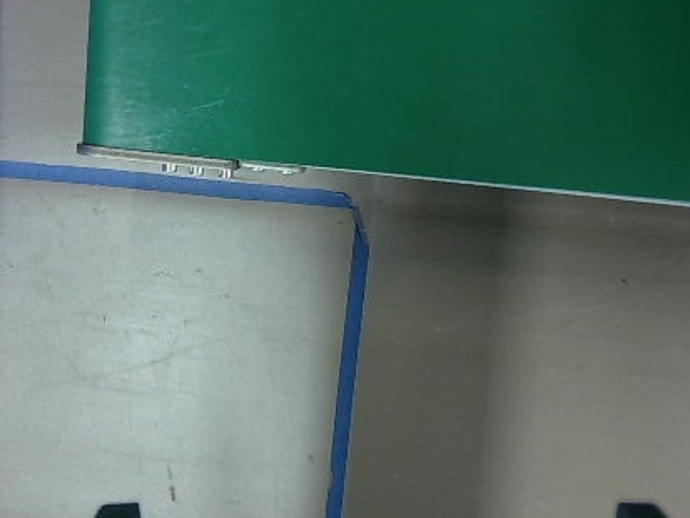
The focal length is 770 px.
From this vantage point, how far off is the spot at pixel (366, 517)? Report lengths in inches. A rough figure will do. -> 20 inches
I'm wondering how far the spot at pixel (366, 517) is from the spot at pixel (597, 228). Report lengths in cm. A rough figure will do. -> 23 centimeters
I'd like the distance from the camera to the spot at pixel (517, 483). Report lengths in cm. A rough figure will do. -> 50 centimeters
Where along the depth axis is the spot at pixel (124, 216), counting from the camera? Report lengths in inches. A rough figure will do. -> 18 inches
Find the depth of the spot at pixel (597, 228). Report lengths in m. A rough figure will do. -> 0.47 meters
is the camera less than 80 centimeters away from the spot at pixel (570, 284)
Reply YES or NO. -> YES
